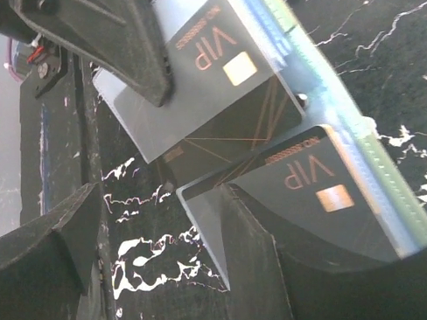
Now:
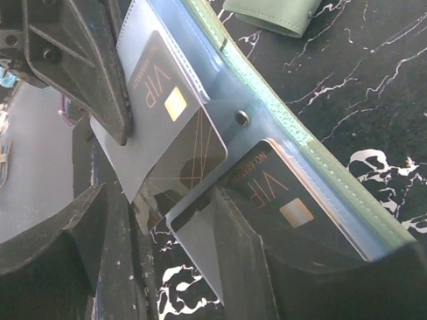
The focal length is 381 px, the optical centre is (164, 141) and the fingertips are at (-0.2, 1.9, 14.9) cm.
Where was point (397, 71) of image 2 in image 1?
[394, 26]
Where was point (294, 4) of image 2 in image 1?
out of view
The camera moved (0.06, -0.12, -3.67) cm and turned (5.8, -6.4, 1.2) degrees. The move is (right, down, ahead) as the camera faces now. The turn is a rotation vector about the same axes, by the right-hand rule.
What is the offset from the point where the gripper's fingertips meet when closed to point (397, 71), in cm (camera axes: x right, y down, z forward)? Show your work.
In image 1: (394, 26)
Lens distortion: small
Without the rotation = (394, 26) rotated by (-5.8, 6.4, -1.2) degrees = (447, 54)
Disparity in x = 447 - 397 = 50 px
Pixels from centre = 447 - 164 = 283 px
Depth = (focal length · move right - pixels from centre · move ahead) / disparity = (381 · 0.06 - 283 · (-3.67)) / 50 = (22.86 - (-1038.61)) / 50 = 1061.47 / 50 = 21.2 cm
Right of the camera = (x - centre x) · depth / focal length = (397 - 164) · 21.2 / 381 = 13.0 cm
Down from the camera = (y - centre y) · depth / focal length = (71 - 141) · 21.2 / 381 = -3.9 cm
Offset = (right, down, depth) - fingertips = (13.0, -3.9, 21.2) - (-0.2, 1.9, 14.9) = (13.2, -5.8, 6.3) cm
Would the fingertips close on that exact spot? no
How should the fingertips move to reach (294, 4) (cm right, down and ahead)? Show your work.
In image 1: out of view, so can't triangulate
Estimated depth ≈ 26.0 cm
Right of the camera = (x - centre x) · depth / focal length = (294 - 164) · 26.0 / 381 = 8.9 cm
Down from the camera = (y - centre y) · depth / focal length = (4 - 141) · 26.0 / 381 = -9.3 cm
Offset = (right, down, depth) - fingertips = (8.9, -9.3, 26.0) - (-0.2, 1.9, 14.9) = (9.1, -11.2, 11.1) cm
Would the fingertips close on that exact spot? no
